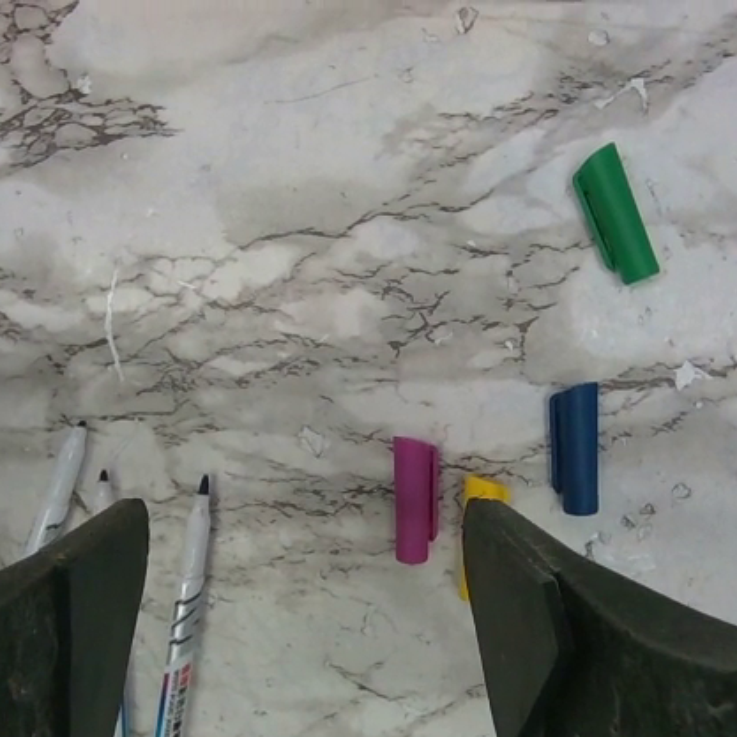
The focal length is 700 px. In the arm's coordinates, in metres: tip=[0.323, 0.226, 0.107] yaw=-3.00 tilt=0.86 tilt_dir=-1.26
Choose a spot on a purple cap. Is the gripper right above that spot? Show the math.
Purple cap: pixel (414, 458)
Where the gripper would land: (362, 471)
Error right in the picture ≈ 0.018 m
Error up in the picture ≈ 0.006 m
Picture right, in the arm's axes = (cos(yaw), sin(yaw)) = (cos(-3.00), sin(-3.00)) = (-0.990, -0.141)
Picture up, in the arm's axes = (-sin(yaw), cos(yaw)) = (0.141, -0.990)
Move = error right * picture right + error up * picture up = 0.018 * (-0.990, -0.141) + 0.006 * (0.141, -0.990) = (-0.017, -0.008) m
Target = tip + move = (0.323, 0.226) + (-0.017, -0.008) = (0.306, 0.218) m
Distance to move = sqrt((-0.017)^2 + (-0.008)^2) = 0.019 m
Lined up (within 0.02 m)? 0.019 < 0.02, so yes
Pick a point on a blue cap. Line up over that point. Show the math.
Blue cap: pixel (575, 449)
Where the gripper would land: (362, 471)
Error right in the picture ≈ 0.068 m
Error up in the picture ≈ 0.009 m
Picture right, in the arm's axes = (cos(yaw), sin(yaw)) = (cos(-3.00), sin(-3.00)) = (-0.990, -0.141)
Picture up, in the arm's axes = (-sin(yaw), cos(yaw)) = (0.141, -0.990)
Move = error right * picture right + error up * picture up = 0.068 * (-0.990, -0.141) + 0.009 * (0.141, -0.990) = (-0.066, -0.018) m
Target = tip + move = (0.323, 0.226) + (-0.066, -0.018) = (0.257, 0.208) m
Distance to move = sqrt((-0.066)^2 + (-0.018)^2) = 0.068 m
Lined up before moving (within 0.02 m)? 0.068 >= 0.02, so no
